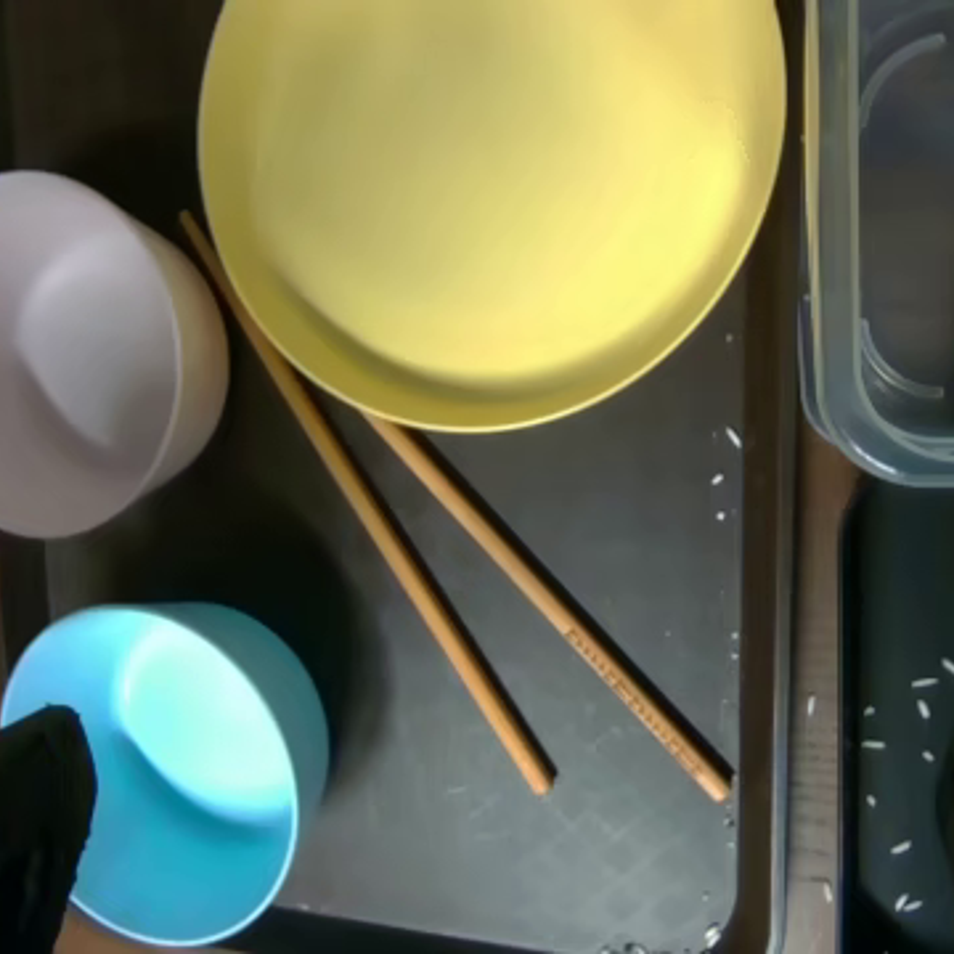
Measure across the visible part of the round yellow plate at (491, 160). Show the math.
True size ~ 17.8 cm
Opposite edges: (210, 215), (761, 215)
Size in pixels = 761 - 210 = 551 px
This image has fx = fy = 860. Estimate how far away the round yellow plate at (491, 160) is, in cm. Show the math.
Distance = focal length * true size / size in pixels = 860 * 17.8 / 551 = 27.8 cm
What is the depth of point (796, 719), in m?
0.27
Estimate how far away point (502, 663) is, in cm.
29.6
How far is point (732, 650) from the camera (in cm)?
27.4
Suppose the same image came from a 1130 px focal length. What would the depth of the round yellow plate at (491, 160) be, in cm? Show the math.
Distance = focal length * true size / size in pixels = 1130 * 17.8 / 551 = 36.5 cm
